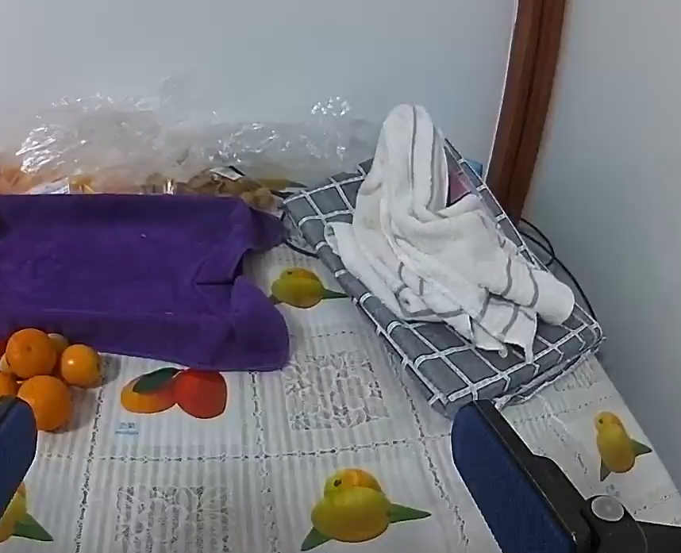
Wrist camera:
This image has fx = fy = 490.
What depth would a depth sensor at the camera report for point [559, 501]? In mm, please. 76 millimetres
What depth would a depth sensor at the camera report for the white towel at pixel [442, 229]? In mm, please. 428 millimetres
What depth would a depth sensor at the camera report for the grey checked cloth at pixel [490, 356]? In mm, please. 407 millimetres
